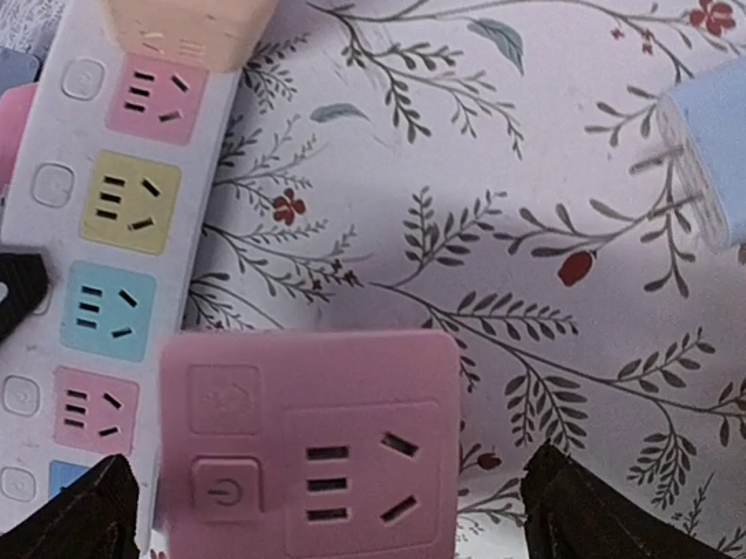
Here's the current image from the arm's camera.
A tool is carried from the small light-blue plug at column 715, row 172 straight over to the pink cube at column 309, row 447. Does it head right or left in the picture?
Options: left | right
left
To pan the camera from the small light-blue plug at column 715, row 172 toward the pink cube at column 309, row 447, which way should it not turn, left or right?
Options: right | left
right
